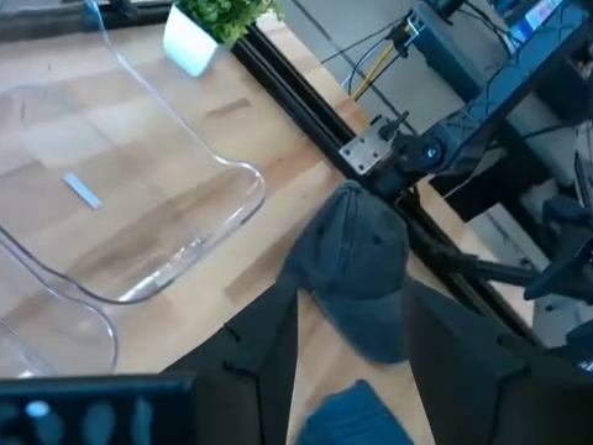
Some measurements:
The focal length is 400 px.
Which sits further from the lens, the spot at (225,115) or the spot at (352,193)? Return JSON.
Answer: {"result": "spot at (225,115)"}
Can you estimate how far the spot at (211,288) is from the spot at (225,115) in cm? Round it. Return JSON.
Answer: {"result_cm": 24}
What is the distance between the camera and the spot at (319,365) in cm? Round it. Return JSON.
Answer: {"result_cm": 40}
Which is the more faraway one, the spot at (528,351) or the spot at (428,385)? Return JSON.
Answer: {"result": "spot at (428,385)"}
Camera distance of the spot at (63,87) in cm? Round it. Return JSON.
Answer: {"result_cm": 41}
